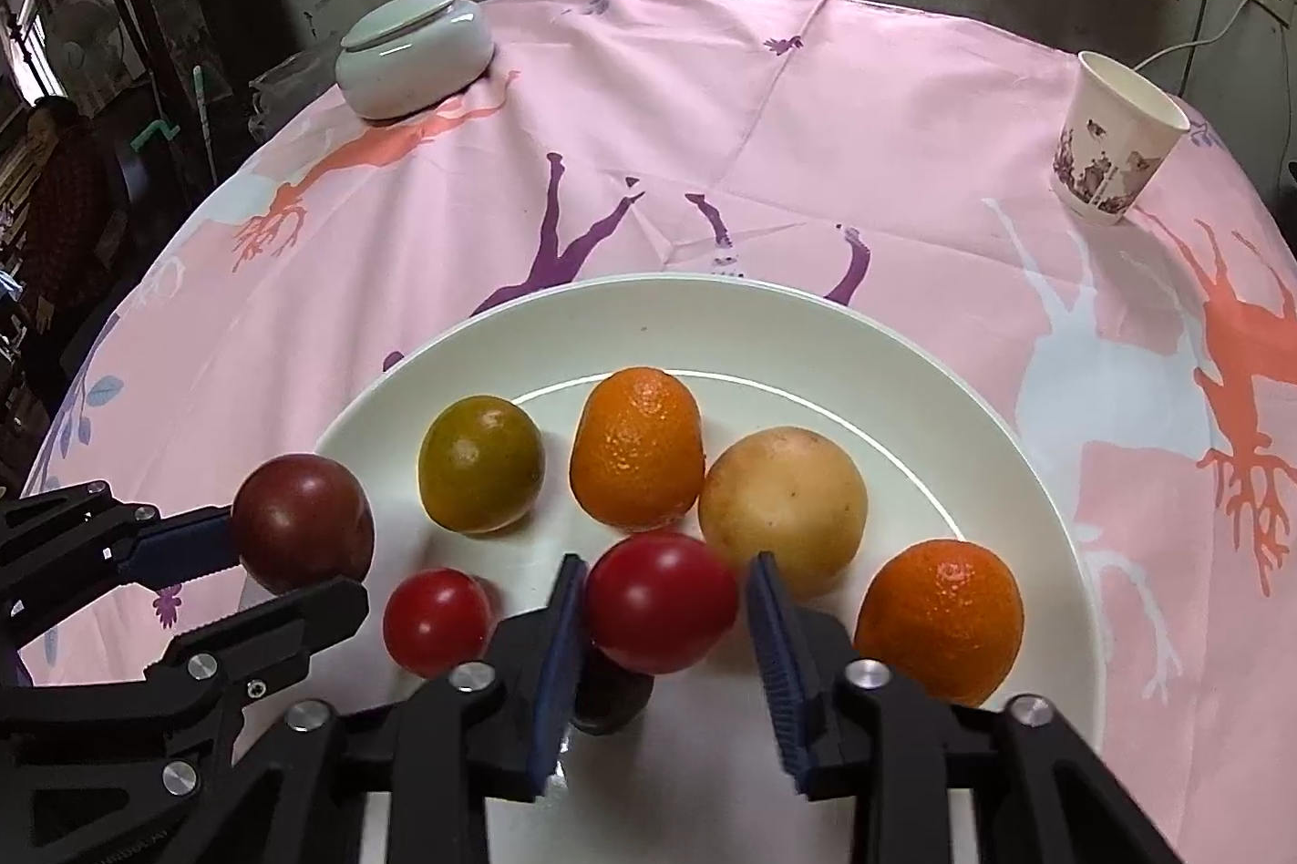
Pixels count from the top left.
1. To put the red tomato seen at (659, 591) where the paper cup seen at (1105, 180) is, should it go right or left in the photo?
1: left 2: right
2
2. When the red tomato seen at (659, 591) is moved to the dark fruit seen at (300, 514), does it go right or left in the photo?
1: right 2: left
2
3. From where the camera sits, is the red tomato seen at (659, 591) closer or farther than the paper cup seen at (1105, 180)?
1: farther 2: closer
2
